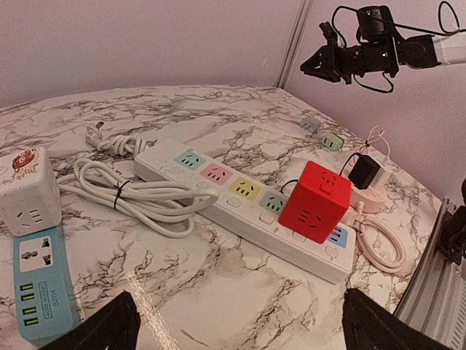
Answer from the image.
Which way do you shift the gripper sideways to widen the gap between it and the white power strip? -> left
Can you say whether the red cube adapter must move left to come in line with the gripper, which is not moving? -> yes
